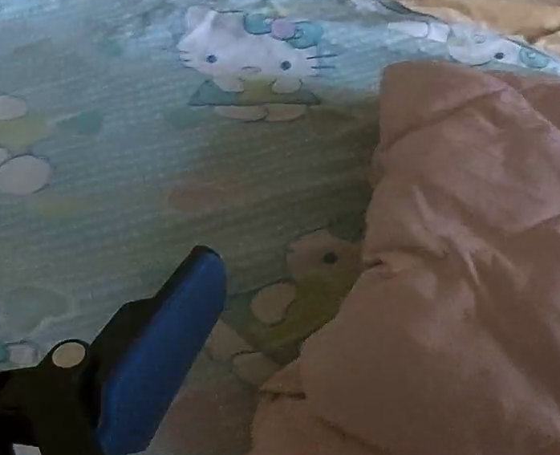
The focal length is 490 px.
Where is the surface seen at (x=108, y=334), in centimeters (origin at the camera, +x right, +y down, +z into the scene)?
(-3.3, 2.1, 8.8)

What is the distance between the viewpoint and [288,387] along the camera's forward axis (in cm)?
17.6

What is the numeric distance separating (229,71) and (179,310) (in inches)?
9.02

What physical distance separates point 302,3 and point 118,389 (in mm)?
354

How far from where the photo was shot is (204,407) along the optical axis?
18.5cm

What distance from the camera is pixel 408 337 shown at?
160 millimetres

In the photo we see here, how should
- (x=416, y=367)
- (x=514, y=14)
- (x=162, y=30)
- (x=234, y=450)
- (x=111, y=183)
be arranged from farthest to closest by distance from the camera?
(x=514, y=14), (x=162, y=30), (x=111, y=183), (x=234, y=450), (x=416, y=367)

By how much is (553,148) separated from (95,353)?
0.20m

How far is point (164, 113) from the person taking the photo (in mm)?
273

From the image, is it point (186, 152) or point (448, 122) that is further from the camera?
point (186, 152)

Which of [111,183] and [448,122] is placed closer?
[448,122]

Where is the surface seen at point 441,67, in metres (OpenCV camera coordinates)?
(0.084, -0.084, 0.241)

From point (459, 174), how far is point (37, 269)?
19.2 cm

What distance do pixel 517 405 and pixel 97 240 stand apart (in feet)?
0.60

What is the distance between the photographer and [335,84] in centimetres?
30.6

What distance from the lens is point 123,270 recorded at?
8.45 inches

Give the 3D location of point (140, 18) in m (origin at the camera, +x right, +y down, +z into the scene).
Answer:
(-0.104, -0.137, 0.315)

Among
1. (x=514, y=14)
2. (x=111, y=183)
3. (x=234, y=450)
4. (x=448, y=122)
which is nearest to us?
(x=234, y=450)

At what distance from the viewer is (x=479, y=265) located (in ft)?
0.56

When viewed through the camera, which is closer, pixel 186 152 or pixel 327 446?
pixel 327 446

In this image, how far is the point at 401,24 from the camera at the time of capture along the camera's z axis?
13.46 inches

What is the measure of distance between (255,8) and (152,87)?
4.52 inches

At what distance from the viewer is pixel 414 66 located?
0.25 metres
